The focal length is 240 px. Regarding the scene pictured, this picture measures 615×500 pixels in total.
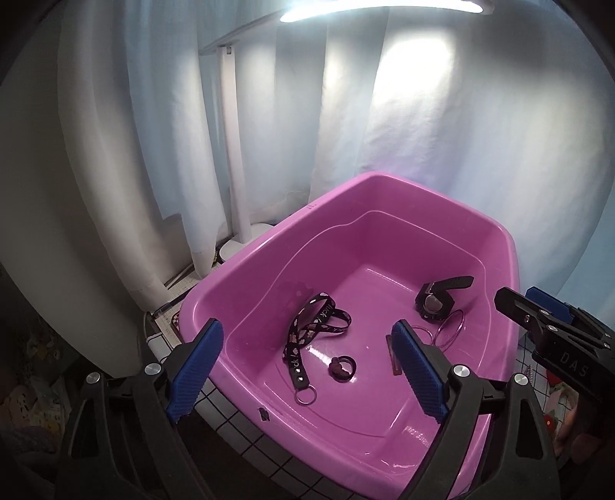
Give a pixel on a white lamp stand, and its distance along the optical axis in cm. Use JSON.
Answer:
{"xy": [234, 153], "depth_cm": 34.1}

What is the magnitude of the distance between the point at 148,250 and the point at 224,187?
0.179 metres

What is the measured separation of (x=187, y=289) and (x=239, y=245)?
0.139 metres

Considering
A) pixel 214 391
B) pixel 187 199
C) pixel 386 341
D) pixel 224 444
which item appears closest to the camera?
pixel 224 444

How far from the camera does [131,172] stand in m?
0.264

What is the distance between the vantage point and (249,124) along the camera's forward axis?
0.326 meters

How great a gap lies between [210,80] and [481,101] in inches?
15.61

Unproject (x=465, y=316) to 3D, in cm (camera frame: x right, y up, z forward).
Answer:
(22.4, -8.3, 27.1)

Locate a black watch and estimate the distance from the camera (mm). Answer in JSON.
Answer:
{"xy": [436, 302], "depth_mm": 332}

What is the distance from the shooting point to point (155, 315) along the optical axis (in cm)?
34.9

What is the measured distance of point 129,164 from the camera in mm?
255

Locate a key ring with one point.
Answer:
(313, 334)

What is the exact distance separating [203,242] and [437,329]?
41.9 cm

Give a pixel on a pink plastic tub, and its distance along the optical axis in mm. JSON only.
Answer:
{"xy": [246, 265], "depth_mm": 203}

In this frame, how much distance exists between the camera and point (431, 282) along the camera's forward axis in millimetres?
332

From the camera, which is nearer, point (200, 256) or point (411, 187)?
point (411, 187)

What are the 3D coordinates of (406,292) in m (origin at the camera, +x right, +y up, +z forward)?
(0.180, -0.062, 0.396)

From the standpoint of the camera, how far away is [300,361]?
30.0cm

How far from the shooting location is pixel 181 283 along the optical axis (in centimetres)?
40.8

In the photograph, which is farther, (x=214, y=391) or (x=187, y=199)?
(x=187, y=199)

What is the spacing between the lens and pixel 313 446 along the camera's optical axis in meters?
0.097
